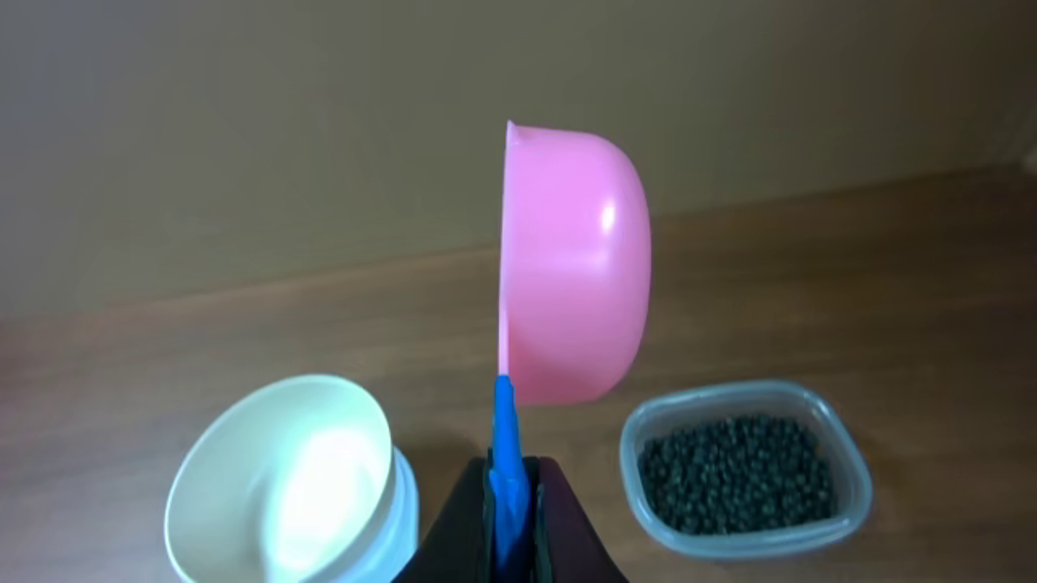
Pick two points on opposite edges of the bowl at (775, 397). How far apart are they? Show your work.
Physical size ≈ 16.3 cm
Opposite edges: (626, 491), (859, 452)
Apparent size = √((859 − 626)² + (491 − 452)²) = 236 px
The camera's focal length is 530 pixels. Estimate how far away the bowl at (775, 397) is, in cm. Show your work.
Distance from the camera = focal length × physical size / apparent size = 530 × 16.3 / 236 = 36.6 cm
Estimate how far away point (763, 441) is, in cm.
39.8
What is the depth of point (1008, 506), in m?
0.39
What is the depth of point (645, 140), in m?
0.58
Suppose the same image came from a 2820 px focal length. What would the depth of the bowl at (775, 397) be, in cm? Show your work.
Distance from the camera = focal length × physical size / apparent size = 2820 × 16.3 / 236 = 194.8 cm
